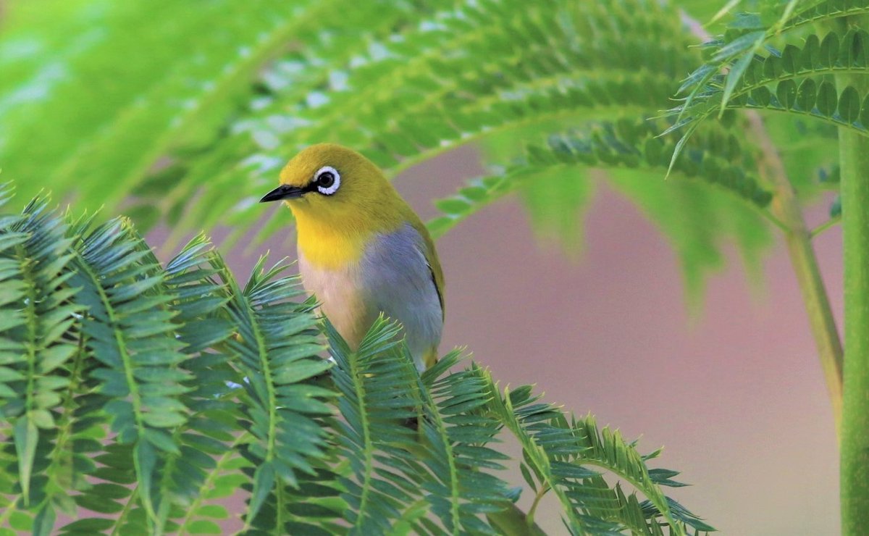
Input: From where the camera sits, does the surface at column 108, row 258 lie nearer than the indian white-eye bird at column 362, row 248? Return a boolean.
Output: True
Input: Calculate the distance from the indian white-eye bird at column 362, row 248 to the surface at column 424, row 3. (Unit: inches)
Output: 2.7 inches
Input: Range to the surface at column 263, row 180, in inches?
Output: 14.3 inches
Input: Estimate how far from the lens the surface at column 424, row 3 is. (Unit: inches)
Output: 15.1 inches
